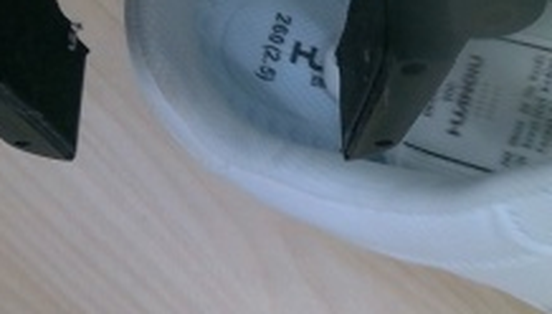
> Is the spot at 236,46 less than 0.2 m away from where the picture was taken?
yes
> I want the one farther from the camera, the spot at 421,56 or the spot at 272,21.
the spot at 272,21
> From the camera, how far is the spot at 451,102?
0.145 m
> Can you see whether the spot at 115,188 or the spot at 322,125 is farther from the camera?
the spot at 115,188
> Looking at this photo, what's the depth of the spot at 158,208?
0.217 m
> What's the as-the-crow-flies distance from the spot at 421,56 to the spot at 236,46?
0.102 m
